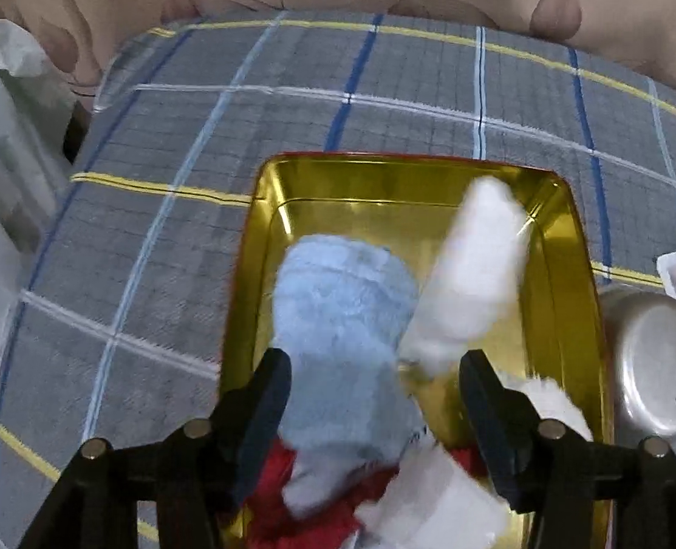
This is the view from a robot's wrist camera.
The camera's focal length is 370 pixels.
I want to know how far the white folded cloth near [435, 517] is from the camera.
12.1 cm.
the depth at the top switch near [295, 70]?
Top switch not found.
